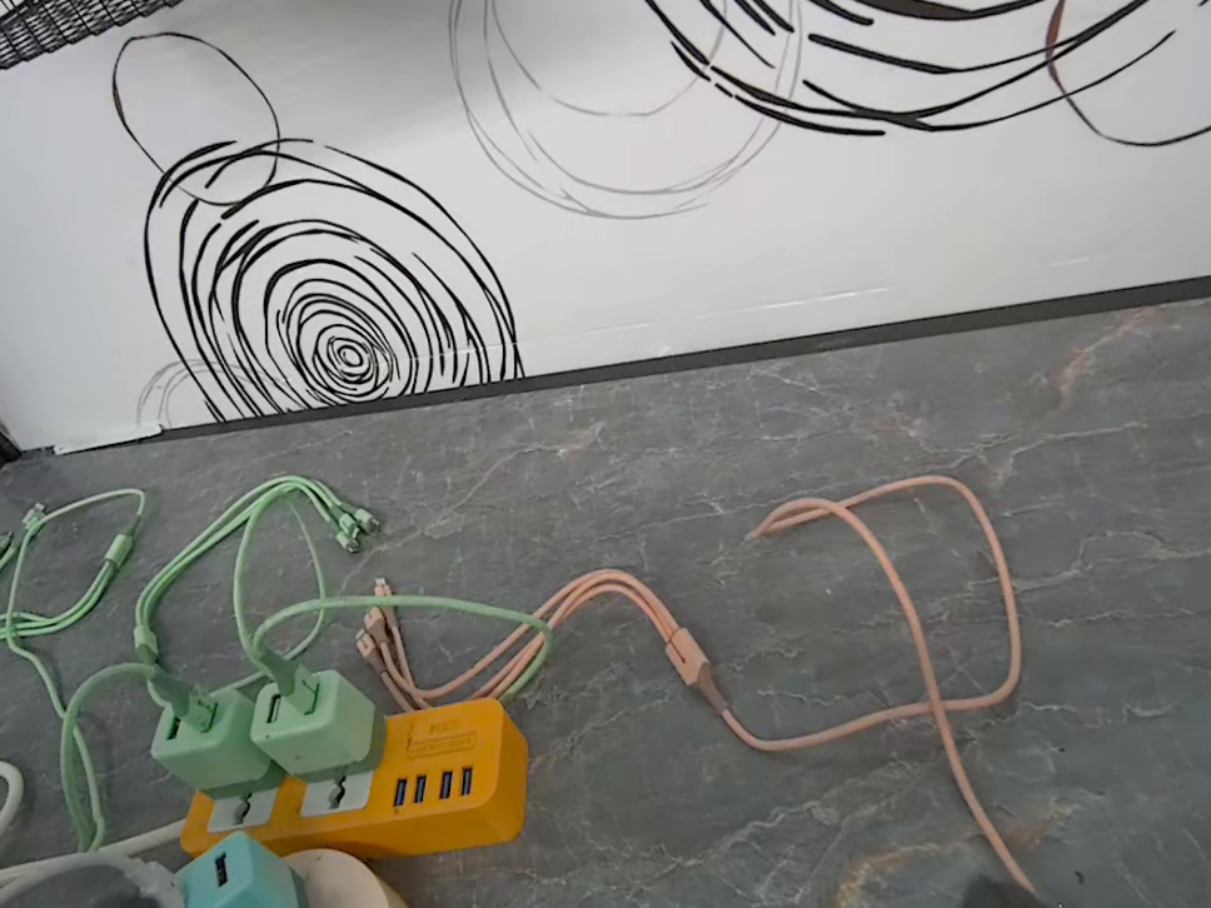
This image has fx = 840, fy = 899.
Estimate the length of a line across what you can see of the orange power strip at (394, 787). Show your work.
Actual span ≈ 16.3 cm
Edge pixels: (187, 824), (527, 764)
Span in the image = √((527 - 187)² + (824 - 764)²) = 345 px
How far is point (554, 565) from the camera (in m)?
0.464
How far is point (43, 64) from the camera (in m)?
0.578
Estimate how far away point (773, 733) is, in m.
0.355
